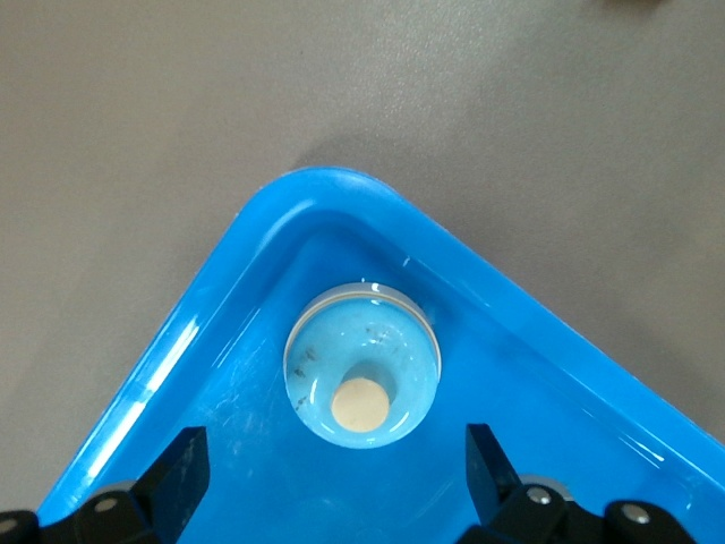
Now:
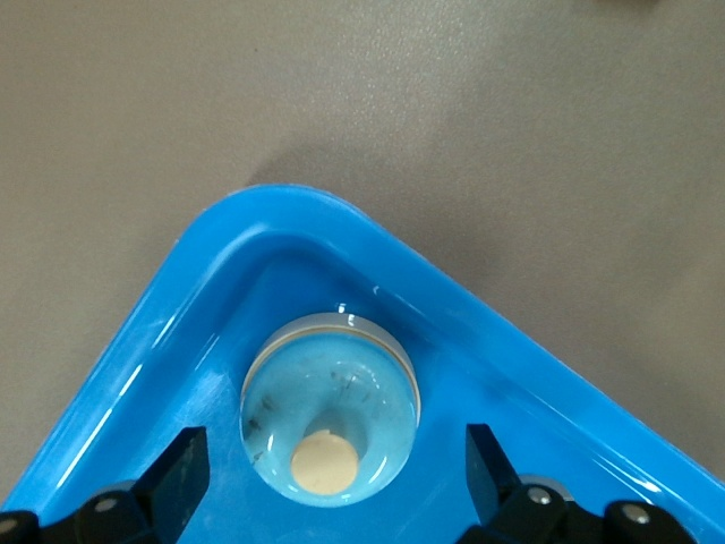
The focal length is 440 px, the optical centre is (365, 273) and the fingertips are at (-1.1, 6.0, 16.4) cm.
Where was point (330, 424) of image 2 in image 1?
[365, 372]
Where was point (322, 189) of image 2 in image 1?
[360, 171]
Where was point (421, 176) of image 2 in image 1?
[444, 162]
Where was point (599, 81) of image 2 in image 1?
[603, 78]
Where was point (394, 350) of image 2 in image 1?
[418, 314]
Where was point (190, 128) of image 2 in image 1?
[243, 120]
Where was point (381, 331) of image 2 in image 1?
[408, 299]
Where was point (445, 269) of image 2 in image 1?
[468, 244]
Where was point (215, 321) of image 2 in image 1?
[262, 289]
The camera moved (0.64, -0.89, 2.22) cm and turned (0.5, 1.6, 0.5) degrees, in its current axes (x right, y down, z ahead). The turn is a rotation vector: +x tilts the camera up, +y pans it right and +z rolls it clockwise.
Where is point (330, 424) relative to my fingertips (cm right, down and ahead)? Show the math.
Match in image 1: (365, 372)
Lens distortion: small
With the camera's turn undone = (365, 372) rotated by (-0.5, -1.6, -0.5) degrees = (354, 376)
Parallax in y = 376 − 424 = -48 px
Pixels from centre = 376 − 273 = 103 px
Depth = (focal length × move down − pixels from centre × move ahead) / parallax = (440 × (-0.89) − 103 × 2.22) / (-48) = (-391.6 − 228.66) / (-48) = -620.26 / (-48) = 12.9 cm
Right of the camera = (x − centre x) × depth / focal length = (330 − 365) × 12.9 / 440 = -1.0 cm
Down from the camera = (y − centre y) × depth / focal length = (424 − 273) × 12.9 / 440 = 4.4 cm
Offset = (right, down, depth) − fingertips = (-1.0, 4.4, 12.9) − (-1.1, 6.0, 16.4) = (0.1, -1.6, -3.5) cm
Would the fingertips close on that exact spot? no
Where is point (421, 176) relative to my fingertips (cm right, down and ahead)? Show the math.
Match in image 1: (444, 162)
Lens distortion: small
With the camera's turn undone = (444, 162) rotated by (-0.5, -1.6, -0.5) degrees = (430, 166)
Parallax in y = 166 − 176 = -10 px
Pixels from centre = 166 − 273 = -107 px
Depth = (focal length × move down − pixels from centre × move ahead) / parallax = (440 × (-0.89) − (-107) × 2.22) / (-10) = (-391.6 − (-237.54)) / (-10) = -154.06 / (-10) = 15.4 cm
Right of the camera = (x − centre x) × depth / focal length = (421 − 365) × 15.4 / 440 = 2.0 cm
Down from the camera = (y − centre y) × depth / focal length = (176 − 273) × 15.4 / 440 = -3.4 cm
Offset = (right, down, depth) − fingertips = (2.0, -3.4, 15.4) − (-1.1, 6.0, 16.4) = (3.1, -9.4, -1.0) cm
Would the fingertips close on that exact spot? no
